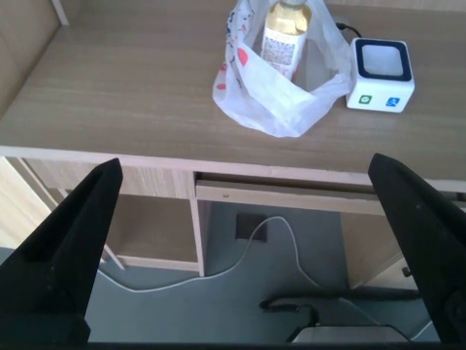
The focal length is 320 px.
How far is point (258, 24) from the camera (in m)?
0.50
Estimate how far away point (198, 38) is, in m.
0.64
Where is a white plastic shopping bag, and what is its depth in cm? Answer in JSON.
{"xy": [278, 97], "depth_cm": 44.1}
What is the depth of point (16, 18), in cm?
54.4
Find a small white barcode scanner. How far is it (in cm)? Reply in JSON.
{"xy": [382, 73], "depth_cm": 49.9}
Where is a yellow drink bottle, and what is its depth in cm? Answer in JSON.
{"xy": [282, 34], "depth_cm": 44.7}
